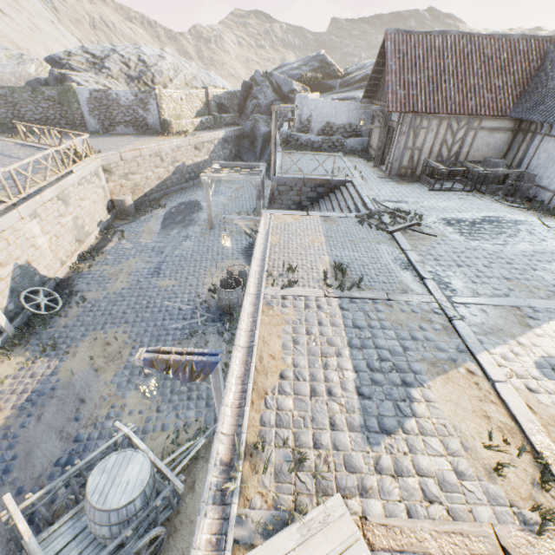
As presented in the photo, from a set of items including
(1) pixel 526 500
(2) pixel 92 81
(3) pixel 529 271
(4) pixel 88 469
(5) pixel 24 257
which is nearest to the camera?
(1) pixel 526 500

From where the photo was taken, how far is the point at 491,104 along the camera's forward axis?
1249cm

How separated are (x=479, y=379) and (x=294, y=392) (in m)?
3.09

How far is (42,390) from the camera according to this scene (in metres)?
7.67

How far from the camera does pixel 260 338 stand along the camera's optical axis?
5152 millimetres

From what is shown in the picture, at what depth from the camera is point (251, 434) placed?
376 centimetres

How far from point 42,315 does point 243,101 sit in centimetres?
2727

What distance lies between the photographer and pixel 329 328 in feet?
17.8

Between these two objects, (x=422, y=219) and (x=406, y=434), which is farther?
(x=422, y=219)

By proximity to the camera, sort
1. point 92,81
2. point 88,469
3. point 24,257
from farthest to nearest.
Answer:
1. point 92,81
2. point 24,257
3. point 88,469

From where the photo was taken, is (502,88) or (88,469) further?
(502,88)

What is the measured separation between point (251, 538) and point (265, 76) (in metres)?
32.7

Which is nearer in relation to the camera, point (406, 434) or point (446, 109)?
point (406, 434)

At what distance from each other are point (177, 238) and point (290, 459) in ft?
44.6

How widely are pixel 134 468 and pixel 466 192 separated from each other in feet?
50.7

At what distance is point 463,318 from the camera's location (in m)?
5.78

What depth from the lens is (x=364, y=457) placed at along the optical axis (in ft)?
11.7

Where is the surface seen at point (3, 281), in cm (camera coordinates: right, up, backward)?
(-887, -13, -899)

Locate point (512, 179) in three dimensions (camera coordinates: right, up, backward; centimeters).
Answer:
(1017, 421, -1198)

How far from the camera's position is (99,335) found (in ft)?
30.7

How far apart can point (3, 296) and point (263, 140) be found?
22.3 metres

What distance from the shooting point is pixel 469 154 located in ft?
44.3

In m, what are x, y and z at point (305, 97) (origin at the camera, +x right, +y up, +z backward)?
(1.85, 11.78, -18.17)
